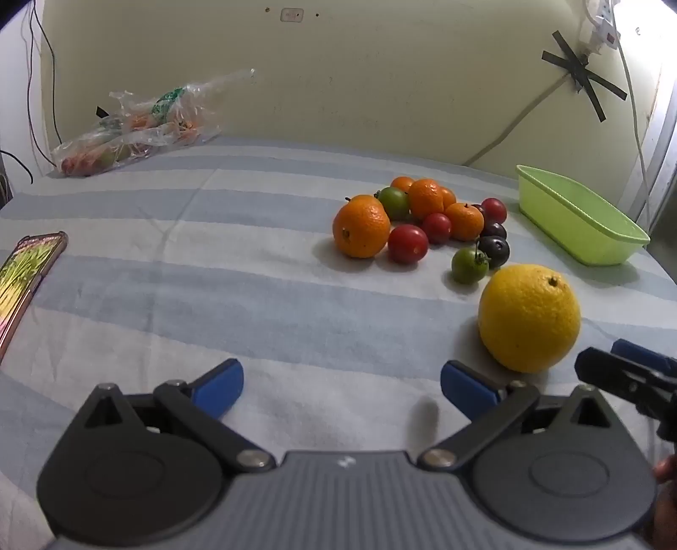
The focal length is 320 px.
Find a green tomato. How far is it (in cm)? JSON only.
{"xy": [393, 199], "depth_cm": 26.4}
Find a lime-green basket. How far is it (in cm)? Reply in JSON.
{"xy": [586, 226], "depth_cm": 24.4}
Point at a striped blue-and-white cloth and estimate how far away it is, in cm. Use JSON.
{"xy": [198, 257], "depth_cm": 20.9}
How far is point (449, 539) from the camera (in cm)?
3.7
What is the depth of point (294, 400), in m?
0.142
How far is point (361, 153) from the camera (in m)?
0.439
